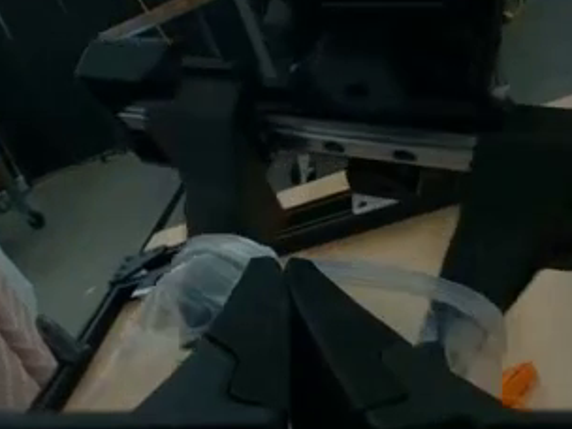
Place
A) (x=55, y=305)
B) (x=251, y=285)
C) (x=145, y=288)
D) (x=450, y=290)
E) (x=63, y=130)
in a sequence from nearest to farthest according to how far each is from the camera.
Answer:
(x=251, y=285), (x=450, y=290), (x=145, y=288), (x=55, y=305), (x=63, y=130)

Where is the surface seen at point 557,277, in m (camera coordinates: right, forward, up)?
(0.190, 0.447, -0.044)

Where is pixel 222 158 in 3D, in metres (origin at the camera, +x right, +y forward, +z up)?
(-0.018, 0.171, 0.016)

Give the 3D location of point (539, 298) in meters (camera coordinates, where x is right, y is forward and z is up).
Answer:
(0.172, 0.434, -0.057)

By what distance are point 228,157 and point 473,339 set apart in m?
0.078

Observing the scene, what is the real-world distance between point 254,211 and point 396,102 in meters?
0.049

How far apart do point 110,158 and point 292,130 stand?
4974mm

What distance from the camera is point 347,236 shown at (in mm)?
623

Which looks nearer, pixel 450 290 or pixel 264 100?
pixel 450 290

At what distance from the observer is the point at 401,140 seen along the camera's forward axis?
0.170 metres

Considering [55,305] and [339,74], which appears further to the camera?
[55,305]

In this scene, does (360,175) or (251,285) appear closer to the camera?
(251,285)

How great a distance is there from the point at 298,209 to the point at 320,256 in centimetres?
9.5

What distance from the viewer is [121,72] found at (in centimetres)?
18.3

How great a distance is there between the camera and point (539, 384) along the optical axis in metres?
0.369

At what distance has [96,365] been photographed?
585mm

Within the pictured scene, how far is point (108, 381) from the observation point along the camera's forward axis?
552 millimetres

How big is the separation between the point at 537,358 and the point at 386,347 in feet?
1.156

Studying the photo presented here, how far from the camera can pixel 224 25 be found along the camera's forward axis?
11.805 feet

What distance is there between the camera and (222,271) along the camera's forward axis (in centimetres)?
15.0

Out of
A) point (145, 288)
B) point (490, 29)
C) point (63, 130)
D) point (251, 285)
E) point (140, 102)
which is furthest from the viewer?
point (63, 130)

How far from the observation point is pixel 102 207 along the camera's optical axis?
12.468 ft

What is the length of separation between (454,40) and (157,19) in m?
2.696
